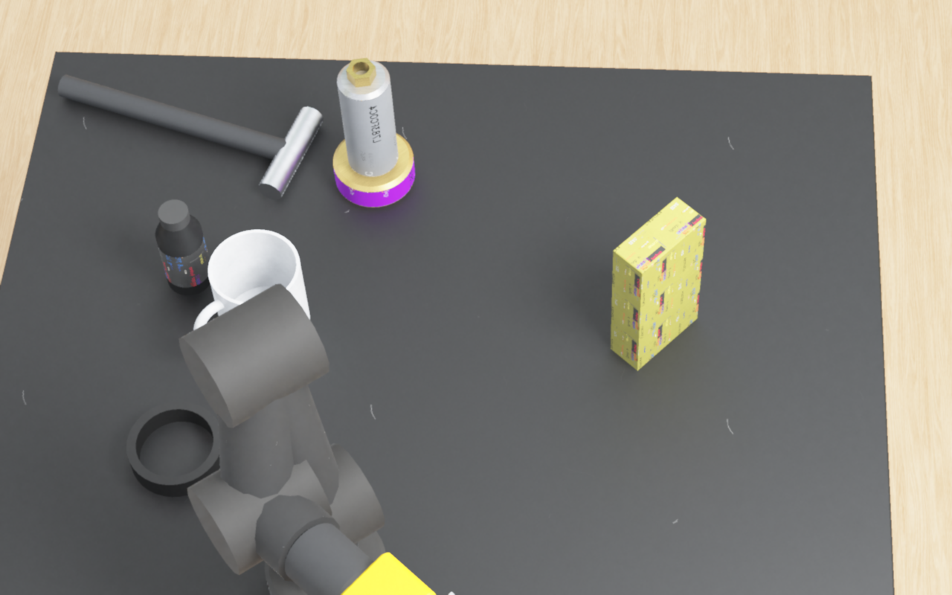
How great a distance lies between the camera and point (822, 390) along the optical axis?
6.880 feet

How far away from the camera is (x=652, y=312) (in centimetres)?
205.3

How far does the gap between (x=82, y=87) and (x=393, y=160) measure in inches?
14.58

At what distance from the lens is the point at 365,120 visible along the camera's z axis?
2.139 metres

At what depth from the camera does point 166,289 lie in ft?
7.199

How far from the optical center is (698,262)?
2061mm

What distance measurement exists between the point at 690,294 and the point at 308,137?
1.518 feet

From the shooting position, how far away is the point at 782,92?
2310 millimetres

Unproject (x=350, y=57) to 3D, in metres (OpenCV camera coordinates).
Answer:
(-0.205, -0.392, 3.467)

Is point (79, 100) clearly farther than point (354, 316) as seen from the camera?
Yes

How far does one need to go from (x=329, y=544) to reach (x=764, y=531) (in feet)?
1.532

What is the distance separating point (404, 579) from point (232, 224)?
629mm

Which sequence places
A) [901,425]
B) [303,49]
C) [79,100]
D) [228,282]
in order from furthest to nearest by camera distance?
[303,49] → [901,425] → [79,100] → [228,282]

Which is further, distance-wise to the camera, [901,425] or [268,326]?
[901,425]

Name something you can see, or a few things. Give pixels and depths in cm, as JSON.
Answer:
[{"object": "box", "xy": [657, 282], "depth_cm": 201.6}, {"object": "can", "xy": [369, 123], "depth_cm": 214.3}]

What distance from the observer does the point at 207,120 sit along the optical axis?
7.499 ft

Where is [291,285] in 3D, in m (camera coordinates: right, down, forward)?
(-0.181, -0.012, 2.071)

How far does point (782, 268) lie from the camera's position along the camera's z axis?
218.0 centimetres
